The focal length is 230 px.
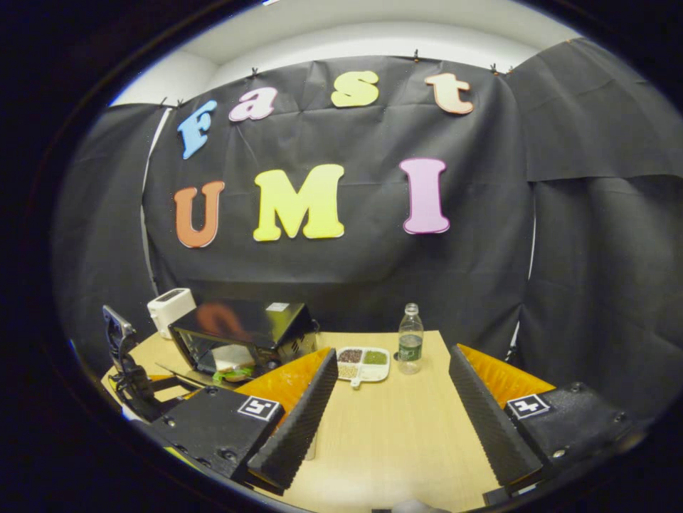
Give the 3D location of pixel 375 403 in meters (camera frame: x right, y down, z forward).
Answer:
(0.057, 0.375, 0.412)

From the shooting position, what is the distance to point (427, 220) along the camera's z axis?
741 millimetres

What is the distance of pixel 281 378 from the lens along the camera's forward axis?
10.5 cm

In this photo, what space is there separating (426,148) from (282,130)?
57.1 centimetres

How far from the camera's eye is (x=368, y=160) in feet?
2.481

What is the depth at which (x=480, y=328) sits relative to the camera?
2.556 ft

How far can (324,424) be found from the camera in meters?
0.356

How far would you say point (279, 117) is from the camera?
2.490ft

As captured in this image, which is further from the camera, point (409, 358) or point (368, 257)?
point (368, 257)

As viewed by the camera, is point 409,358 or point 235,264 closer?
point 409,358

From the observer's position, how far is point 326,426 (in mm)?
350

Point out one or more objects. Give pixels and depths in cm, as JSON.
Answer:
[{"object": "oven", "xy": [247, 323], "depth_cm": 50.3}]

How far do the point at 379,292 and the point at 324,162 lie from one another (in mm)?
580

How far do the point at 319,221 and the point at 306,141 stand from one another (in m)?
0.366

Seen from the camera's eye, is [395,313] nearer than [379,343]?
No

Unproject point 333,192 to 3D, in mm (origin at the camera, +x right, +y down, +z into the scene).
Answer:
(-36, -260, 793)

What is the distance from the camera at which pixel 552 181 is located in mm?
490

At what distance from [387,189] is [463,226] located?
1.027 feet
